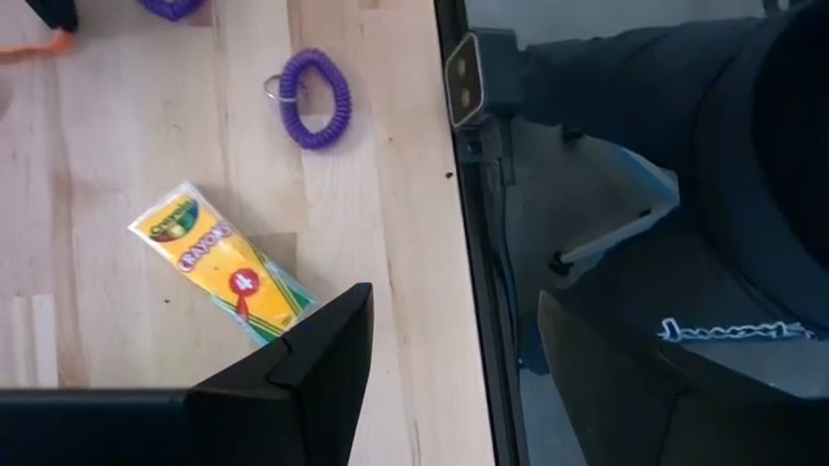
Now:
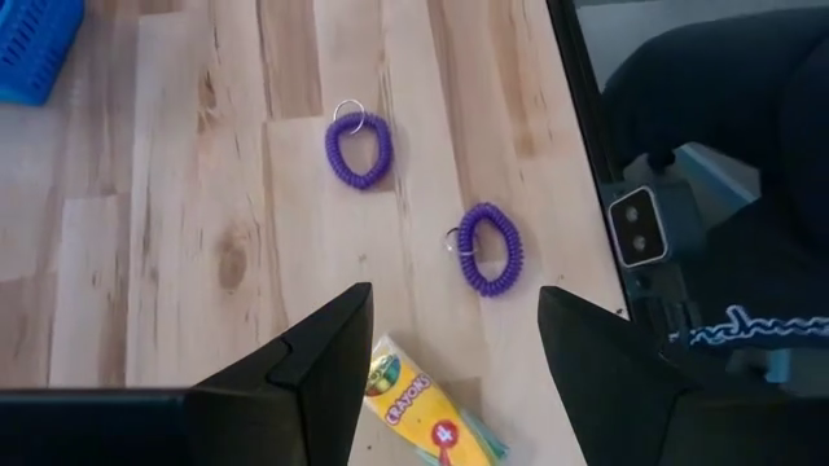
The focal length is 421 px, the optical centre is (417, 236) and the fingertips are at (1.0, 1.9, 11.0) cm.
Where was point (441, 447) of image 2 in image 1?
[239, 295]
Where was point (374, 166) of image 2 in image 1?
out of view
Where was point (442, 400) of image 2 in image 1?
[244, 249]
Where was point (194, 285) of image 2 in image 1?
out of view
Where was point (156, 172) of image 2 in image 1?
out of view
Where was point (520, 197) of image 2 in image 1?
[356, 49]
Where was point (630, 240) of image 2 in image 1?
[459, 96]
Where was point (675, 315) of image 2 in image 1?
[494, 173]
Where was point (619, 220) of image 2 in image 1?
[452, 77]
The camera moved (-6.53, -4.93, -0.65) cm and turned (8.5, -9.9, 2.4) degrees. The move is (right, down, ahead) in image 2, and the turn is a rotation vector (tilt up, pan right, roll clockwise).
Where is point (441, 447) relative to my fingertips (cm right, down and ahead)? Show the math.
In image 1: (239, 295)
Lens distortion: small
Without the rotation = (239, 295) rotated by (-8.5, 9.9, -2.4) degrees = (319, 361)
Disparity in x = 319 − 441 = -122 px
Pixels from centre = 319 − 417 = -98 px
Depth = (focal length × move right − pixels from centre × move ahead) ÷ disparity = (421 × (-6.53) − (-98) × (-0.65)) ÷ (-122) = (-2749.13 − 63.7) ÷ (-122) = -2812.83 ÷ (-122) = 23.1 cm
Right of the camera = (x − centre x) × depth ÷ focal length = (441 − 417) × 23.1 ÷ 421 = 1.3 cm
Down from the camera = (y − centre y) × depth ÷ focal length = (447 − 236) × 23.1 ÷ 421 = 11.6 cm
From the fingertips = (right, down, depth) − fingertips = (1.3, 11.6, 23.1) − (1.0, 1.9, 11.0) = (0.3, 9.7, 12.1) cm
Would closing now pinch that exact spot? no
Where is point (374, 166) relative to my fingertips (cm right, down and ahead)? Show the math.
In image 1: out of view, so can't triangulate
Depth ≈ 28.2 cm
Right of the camera = (x − centre x) × depth ÷ focal length = (374 − 417) × 28.2 ÷ 421 = -2.9 cm
Down from the camera = (y − centre y) × depth ÷ focal length = (166 − 236) × 28.2 ÷ 421 = -4.7 cm
From the fingertips = (right, down, depth) − fingertips = (-2.9, -4.7, 28.2) − (1.0, 1.9, 11.0) = (-3.9, -6.6, 17.2) cm
Would closing now pinch that exact spot? no
